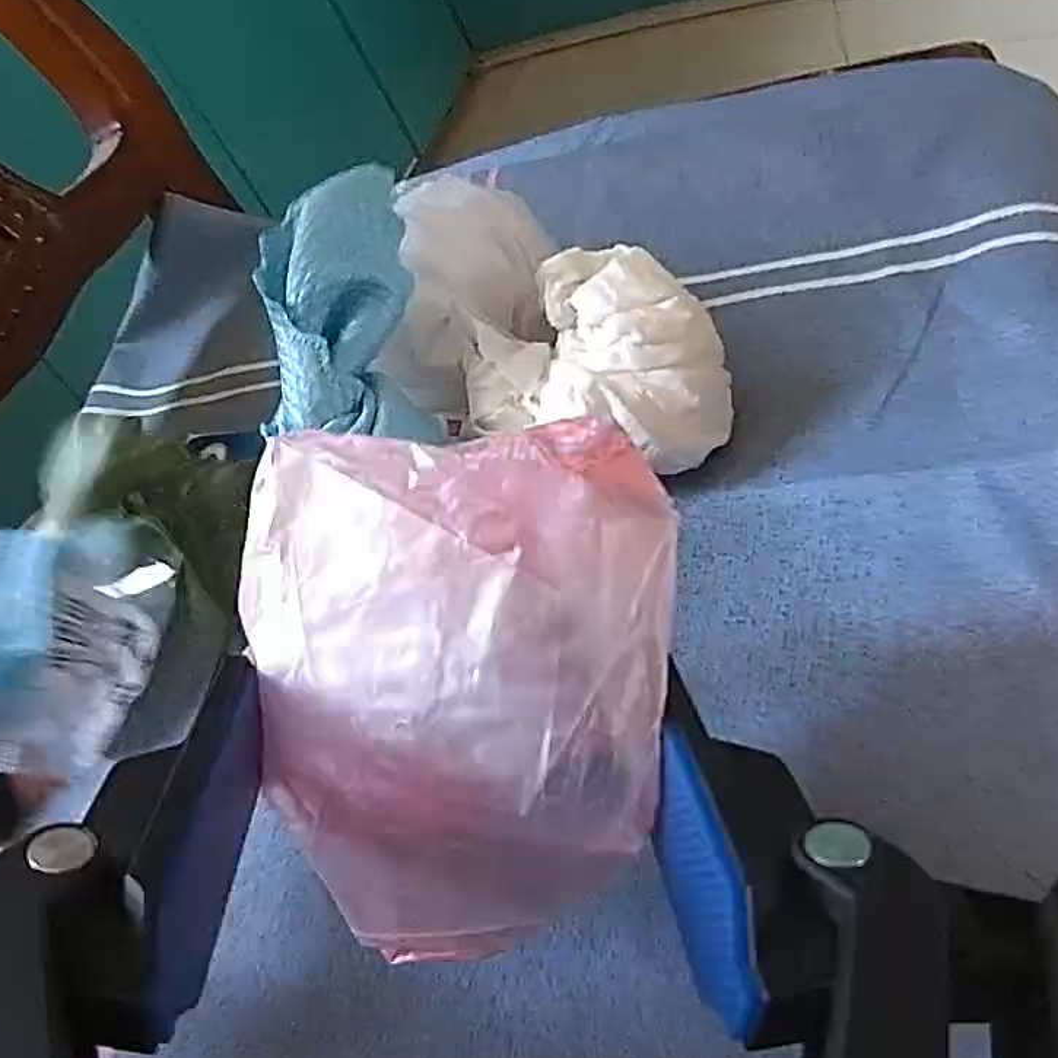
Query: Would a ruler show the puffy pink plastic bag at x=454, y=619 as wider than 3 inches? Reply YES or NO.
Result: NO.
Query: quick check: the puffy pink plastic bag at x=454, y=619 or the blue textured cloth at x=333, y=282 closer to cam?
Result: The nearer one is the puffy pink plastic bag.
